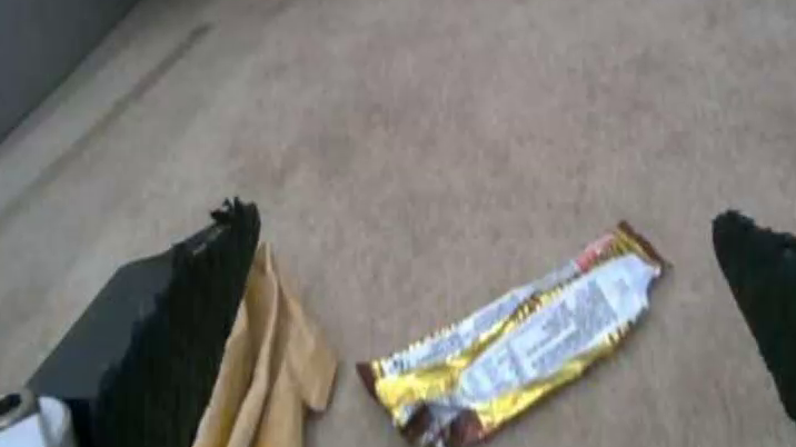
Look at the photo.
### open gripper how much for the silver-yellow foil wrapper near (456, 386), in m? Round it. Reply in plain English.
A grasp on the silver-yellow foil wrapper near (456, 386) requires a jaw opening of about 0.07 meters.

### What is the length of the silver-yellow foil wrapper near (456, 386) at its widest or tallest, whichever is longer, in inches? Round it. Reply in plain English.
The physical length of the silver-yellow foil wrapper near (456, 386) comes to roughly 8 inches.

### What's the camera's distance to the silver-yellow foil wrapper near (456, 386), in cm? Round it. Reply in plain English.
The silver-yellow foil wrapper near (456, 386) has a depth from the camera of 34 centimeters.

